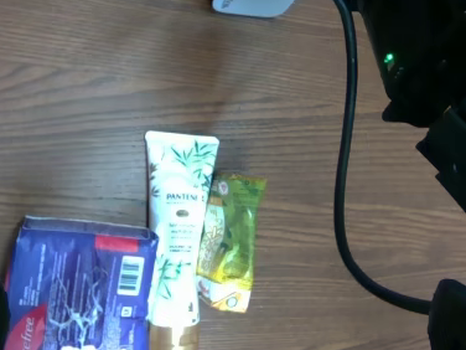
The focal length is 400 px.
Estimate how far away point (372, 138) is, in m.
0.506
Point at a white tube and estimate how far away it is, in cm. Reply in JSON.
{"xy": [181, 153], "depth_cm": 41.2}
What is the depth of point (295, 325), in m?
0.455
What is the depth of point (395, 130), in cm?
51.8
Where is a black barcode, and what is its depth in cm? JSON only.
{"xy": [131, 267], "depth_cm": 35.0}
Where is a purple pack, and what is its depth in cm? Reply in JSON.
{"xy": [79, 274], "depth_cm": 33.5}
